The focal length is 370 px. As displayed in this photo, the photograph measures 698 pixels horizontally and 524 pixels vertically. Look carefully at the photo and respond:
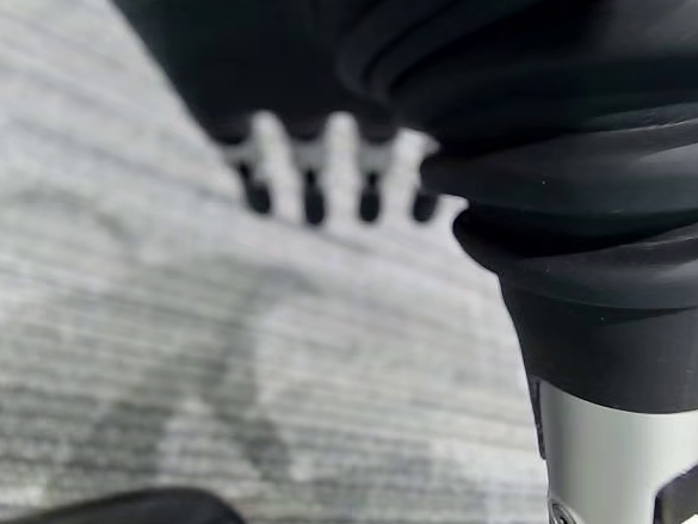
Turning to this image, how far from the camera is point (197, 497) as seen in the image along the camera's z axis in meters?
0.213

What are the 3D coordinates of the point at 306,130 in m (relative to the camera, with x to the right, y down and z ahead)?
(-0.013, -0.040, 0.118)

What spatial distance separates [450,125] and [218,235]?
8.99 inches

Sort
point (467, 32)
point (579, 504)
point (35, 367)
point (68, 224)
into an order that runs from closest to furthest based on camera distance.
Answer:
point (467, 32) → point (579, 504) → point (35, 367) → point (68, 224)

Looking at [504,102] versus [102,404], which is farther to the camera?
[102,404]

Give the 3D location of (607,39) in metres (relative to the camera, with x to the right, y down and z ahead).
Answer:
(0.034, -0.029, 0.050)

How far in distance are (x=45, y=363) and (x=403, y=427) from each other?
236 millimetres

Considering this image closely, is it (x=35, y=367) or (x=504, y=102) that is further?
(x=35, y=367)

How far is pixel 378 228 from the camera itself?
341 millimetres

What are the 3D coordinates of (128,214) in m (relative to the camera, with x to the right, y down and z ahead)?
(-0.143, -0.031, 0.250)

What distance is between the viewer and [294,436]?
0.819ft

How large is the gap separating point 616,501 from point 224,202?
10.70 inches

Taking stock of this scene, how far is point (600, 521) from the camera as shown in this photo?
0.091 meters

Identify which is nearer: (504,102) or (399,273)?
(504,102)

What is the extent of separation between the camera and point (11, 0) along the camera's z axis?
0.261m

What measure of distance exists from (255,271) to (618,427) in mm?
235

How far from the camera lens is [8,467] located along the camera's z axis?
0.185 meters

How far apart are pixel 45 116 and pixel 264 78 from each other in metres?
0.236

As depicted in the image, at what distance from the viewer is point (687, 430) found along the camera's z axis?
75mm

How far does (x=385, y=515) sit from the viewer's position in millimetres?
261

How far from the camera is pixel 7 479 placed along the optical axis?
183 mm

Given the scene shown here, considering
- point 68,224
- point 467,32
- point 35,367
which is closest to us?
point 467,32

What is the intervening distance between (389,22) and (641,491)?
0.114m
